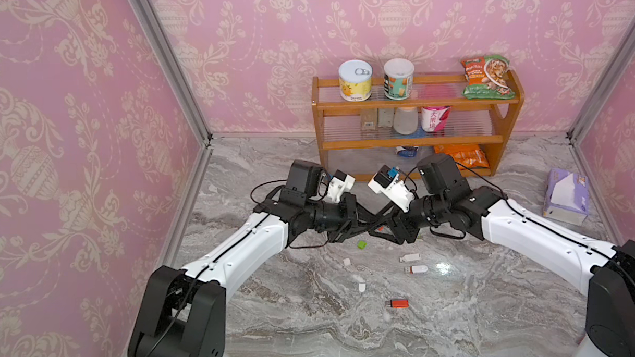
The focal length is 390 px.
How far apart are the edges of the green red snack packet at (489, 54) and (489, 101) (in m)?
0.124
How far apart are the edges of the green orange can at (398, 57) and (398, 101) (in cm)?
9.8
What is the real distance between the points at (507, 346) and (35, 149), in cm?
96.7
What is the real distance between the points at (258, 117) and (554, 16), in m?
0.873
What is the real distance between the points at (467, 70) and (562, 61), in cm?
32.0
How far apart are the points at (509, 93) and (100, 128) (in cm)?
88.3
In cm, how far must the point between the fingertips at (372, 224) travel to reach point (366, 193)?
9.5
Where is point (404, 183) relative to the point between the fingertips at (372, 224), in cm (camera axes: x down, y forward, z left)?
-8.9, -7.8, -6.1
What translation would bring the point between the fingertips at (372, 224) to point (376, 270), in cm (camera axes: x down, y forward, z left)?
13.0, 12.7, -1.1
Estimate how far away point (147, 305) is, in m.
0.458
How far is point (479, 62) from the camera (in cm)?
93.1
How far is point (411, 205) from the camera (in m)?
0.746
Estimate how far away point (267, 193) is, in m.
0.702
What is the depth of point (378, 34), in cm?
98.8
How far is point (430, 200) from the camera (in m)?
0.723
